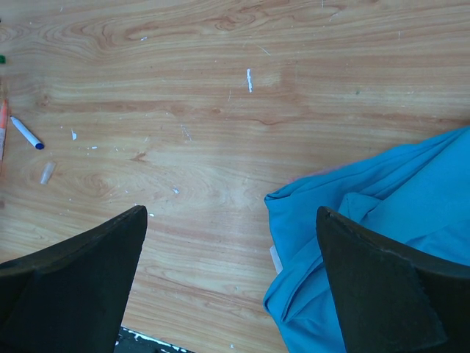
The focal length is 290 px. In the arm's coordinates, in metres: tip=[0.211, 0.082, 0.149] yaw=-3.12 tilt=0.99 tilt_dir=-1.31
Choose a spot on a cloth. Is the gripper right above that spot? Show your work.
Cloth: pixel (407, 194)
Spot straight below the gripper: (267, 206)
Error right in the picture ~ 0.105 m
Error up in the picture ~ 0.010 m
Picture right, in the arm's axes = (cos(yaw), sin(yaw)) = (cos(-3.12), sin(-3.12)) = (-1.000, -0.022)
Picture up, in the arm's axes = (-sin(yaw), cos(yaw)) = (0.022, -1.000)
Move = error right * picture right + error up * picture up = 0.105 * (-1.000, -0.022) + 0.010 * (0.022, -1.000) = (-0.105, -0.012) m
Target = tip + move = (0.211, 0.082) + (-0.105, -0.012) = (0.106, 0.070) m
Distance to move = sqrt((-0.105)**2 + (-0.012)**2) = 0.106 m
Lined up (within 0.02 m)? 0.106 >= 0.02, so no
